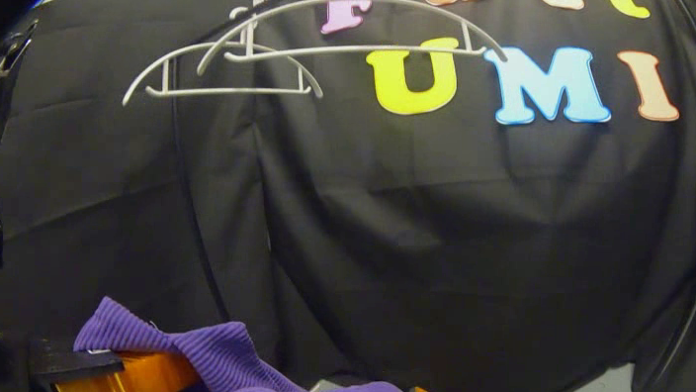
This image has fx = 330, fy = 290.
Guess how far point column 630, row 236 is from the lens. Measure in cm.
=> 62.1
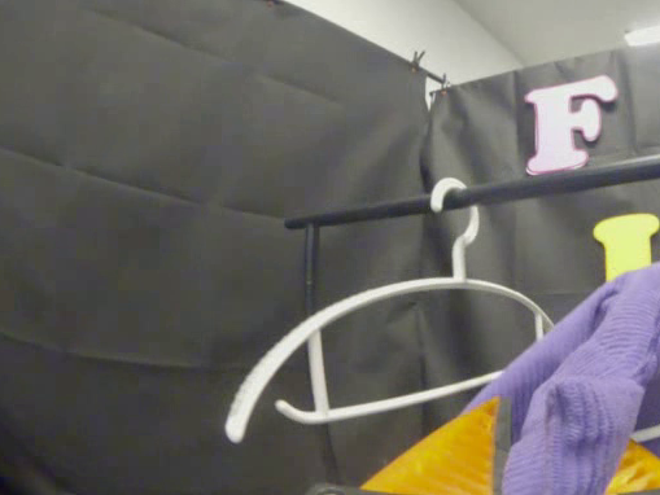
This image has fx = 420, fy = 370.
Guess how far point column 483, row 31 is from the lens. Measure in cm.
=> 240.7
